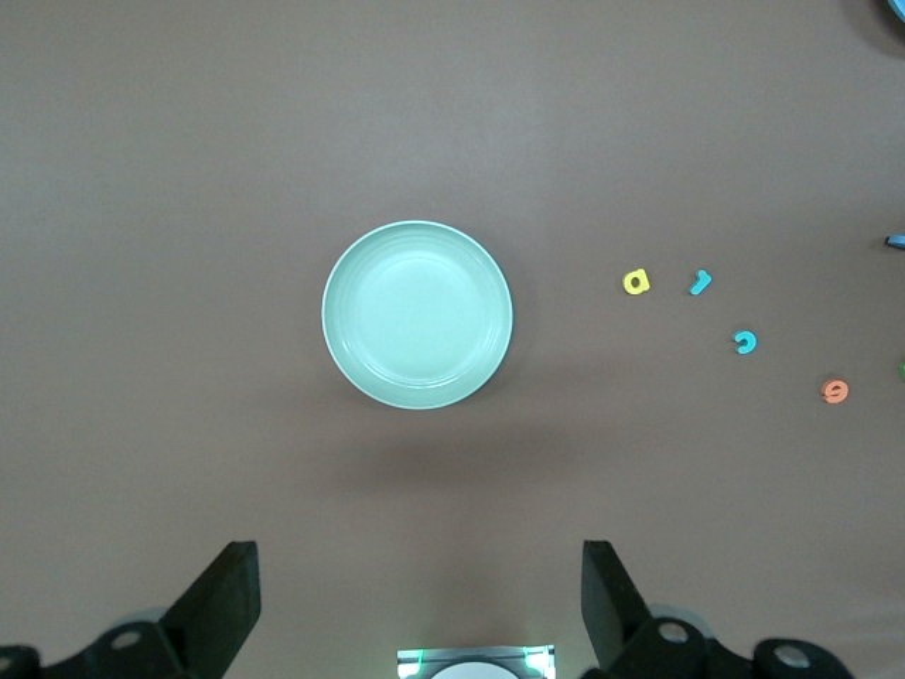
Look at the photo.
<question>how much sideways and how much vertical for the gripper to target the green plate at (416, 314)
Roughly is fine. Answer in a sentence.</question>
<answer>Aligning the claw with the green plate at (416, 314) in the gripper's own frame takes 34 mm left and 58 mm up.</answer>
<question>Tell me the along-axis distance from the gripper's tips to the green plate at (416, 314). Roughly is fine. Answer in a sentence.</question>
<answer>The gripper's remaining advance to be level with the green plate at (416, 314) is 432 mm.</answer>
